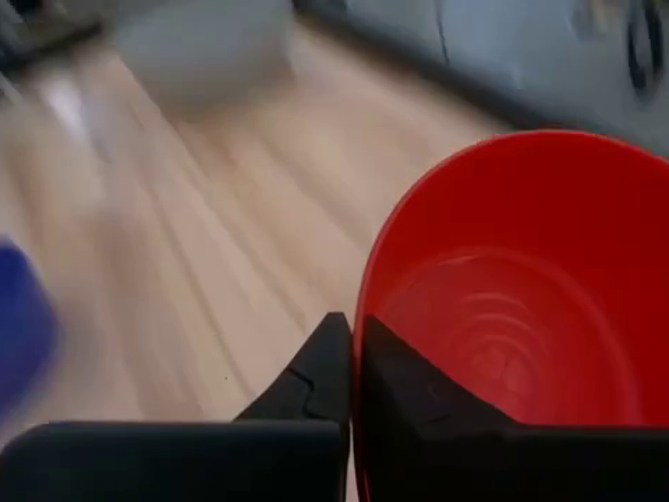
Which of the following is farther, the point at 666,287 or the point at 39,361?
the point at 39,361

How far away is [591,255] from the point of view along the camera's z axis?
14.1 centimetres

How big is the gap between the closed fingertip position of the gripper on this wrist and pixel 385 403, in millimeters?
38

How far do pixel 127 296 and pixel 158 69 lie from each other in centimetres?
23.2

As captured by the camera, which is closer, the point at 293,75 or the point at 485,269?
the point at 485,269

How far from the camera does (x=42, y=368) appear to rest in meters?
0.25

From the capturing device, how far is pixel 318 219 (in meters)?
0.31

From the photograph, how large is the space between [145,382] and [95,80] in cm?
42.4

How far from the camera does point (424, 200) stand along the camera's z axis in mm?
123

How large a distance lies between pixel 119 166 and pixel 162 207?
0.08 m

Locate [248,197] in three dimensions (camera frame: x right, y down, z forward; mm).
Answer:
(-65, -40, 338)

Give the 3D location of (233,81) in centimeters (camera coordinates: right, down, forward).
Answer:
(-9.6, -16.0, 42.1)

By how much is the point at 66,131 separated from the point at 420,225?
44.6cm

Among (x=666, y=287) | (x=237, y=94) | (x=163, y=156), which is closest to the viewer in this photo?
(x=666, y=287)

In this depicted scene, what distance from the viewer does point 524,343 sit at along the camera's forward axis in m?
0.14

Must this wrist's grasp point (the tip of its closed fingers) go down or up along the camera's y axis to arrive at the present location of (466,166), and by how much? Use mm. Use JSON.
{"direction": "up", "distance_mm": 42}

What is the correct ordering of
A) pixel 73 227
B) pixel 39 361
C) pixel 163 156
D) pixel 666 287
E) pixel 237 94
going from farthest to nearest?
pixel 237 94 > pixel 163 156 > pixel 73 227 > pixel 39 361 > pixel 666 287

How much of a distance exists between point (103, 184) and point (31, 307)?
0.508 ft

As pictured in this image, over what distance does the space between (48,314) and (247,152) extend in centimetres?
19.1

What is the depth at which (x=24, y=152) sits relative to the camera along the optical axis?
42.8 cm

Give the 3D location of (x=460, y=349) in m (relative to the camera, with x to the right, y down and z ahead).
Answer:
(0.037, 0.029, 0.136)

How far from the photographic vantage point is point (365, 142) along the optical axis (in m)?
0.36

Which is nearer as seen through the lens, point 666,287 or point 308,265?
point 666,287

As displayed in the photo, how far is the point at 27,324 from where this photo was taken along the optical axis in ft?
0.79

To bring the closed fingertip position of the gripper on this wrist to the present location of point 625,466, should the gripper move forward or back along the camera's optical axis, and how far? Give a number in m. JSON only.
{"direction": "back", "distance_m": 0.074}

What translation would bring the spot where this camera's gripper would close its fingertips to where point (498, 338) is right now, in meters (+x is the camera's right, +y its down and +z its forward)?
(0.044, 0.007, 0.029)

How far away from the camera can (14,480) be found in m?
0.03
